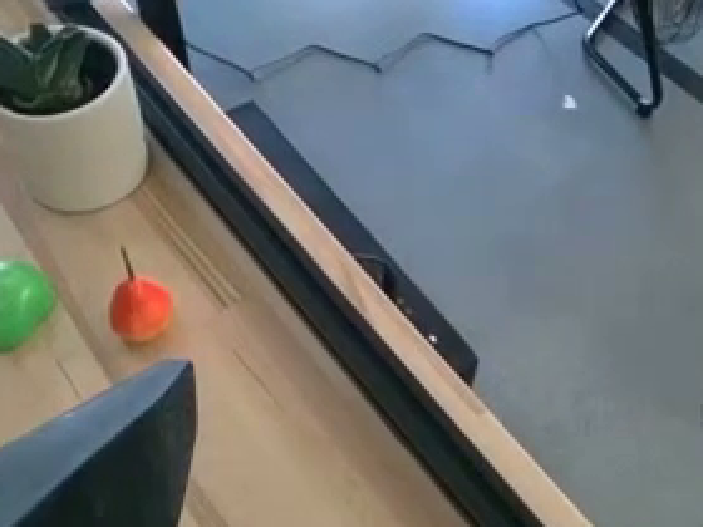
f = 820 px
Tell me how far into the scene the surface at (202, 76) sits, measured from the camera.
1.82 metres
Depth reading at the surface at (259, 124)?
1.01 metres
What's the camera's distance to the surface at (337, 124)?
1.73 metres
how far the surface at (259, 124) from the surface at (202, 76)
0.87 metres
Depth-wise, which is further back, the surface at (355, 189) or the surface at (13, 136)?
the surface at (355, 189)
